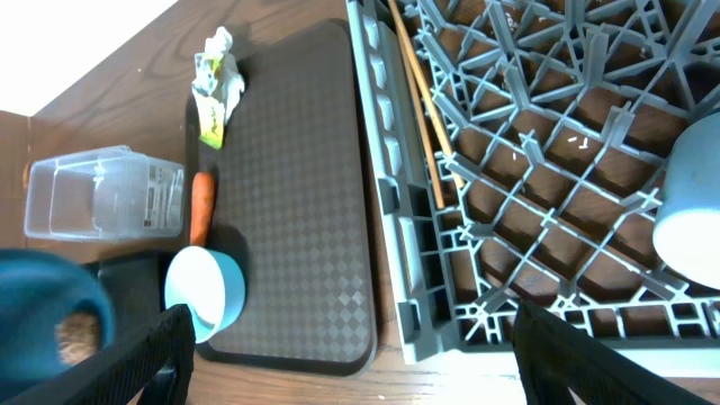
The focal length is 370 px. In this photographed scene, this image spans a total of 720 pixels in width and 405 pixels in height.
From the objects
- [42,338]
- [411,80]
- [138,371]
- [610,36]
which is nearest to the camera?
[138,371]

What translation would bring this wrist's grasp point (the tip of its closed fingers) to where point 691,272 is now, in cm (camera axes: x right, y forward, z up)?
(18.0, 10.0, -0.4)

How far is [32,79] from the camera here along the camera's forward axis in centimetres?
78.4

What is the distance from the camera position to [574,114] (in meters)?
0.300

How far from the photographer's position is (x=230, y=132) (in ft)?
1.718

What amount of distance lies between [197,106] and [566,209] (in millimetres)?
516

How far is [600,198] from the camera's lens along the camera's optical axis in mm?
286

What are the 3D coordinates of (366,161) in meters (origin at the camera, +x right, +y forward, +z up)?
(0.011, 0.408, 0.044)

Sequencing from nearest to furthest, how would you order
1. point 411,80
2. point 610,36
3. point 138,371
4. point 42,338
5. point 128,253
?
point 138,371, point 610,36, point 411,80, point 42,338, point 128,253

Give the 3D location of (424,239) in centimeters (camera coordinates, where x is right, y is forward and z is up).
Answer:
(6.1, 33.0, -3.5)

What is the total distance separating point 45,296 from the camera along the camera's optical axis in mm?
395

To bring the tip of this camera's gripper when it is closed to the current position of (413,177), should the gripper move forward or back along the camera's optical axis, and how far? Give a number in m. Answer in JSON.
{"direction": "forward", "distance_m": 0.230}

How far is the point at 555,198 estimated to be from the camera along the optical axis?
30.7 centimetres

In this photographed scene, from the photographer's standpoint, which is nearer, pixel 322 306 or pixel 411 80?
pixel 411 80

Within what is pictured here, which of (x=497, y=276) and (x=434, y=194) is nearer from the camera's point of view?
(x=497, y=276)

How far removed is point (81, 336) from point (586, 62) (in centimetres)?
55.1

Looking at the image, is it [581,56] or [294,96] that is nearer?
[581,56]

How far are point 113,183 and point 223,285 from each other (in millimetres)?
401

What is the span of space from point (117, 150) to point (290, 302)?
1.030 ft

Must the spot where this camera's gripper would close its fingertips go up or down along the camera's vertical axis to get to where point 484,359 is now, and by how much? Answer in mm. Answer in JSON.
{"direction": "down", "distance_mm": 96}

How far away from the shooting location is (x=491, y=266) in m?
0.328

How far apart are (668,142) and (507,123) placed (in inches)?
4.47

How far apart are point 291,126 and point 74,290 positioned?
1.020 ft

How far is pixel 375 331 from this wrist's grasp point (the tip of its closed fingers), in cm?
29.6

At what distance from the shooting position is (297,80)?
1.535ft

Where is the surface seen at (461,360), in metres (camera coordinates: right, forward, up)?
(0.090, 0.309, -0.136)

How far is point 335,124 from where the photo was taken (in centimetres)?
43.1
